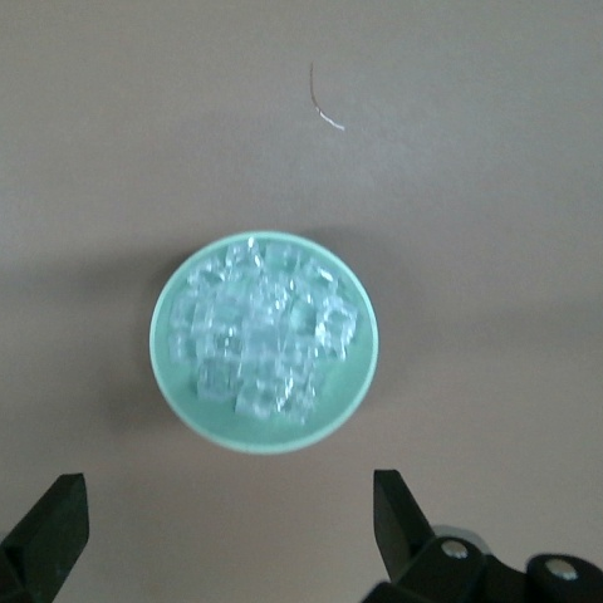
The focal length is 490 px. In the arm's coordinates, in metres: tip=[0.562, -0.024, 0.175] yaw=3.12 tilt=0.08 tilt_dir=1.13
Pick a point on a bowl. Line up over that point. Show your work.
Bowl: pixel (172, 383)
Spot straight below the gripper: (250, 354)
Error right in the picture ≈ -0.048 m
Error up in the picture ≈ -0.014 m
Picture right, in the arm's axes = (cos(yaw), sin(yaw)) = (cos(3.12), sin(3.12)) = (-1.000, 0.022)
Picture up, in the arm's axes = (-sin(yaw), cos(yaw)) = (-0.022, -1.000)
Move = error right × picture right + error up × picture up = -0.048 × (-1.000, 0.022) + (-0.014) × (-0.022, -1.000) = (0.048, 0.013) m
Goal = tip + move = (0.562, -0.024) + (0.048, 0.013) = (0.610, -0.011) m
Distance to move = √(0.048² + 0.013²) = 0.050 m
Lined up before the move (within 0.02 m)? 0.050 ≥ 0.02, so no
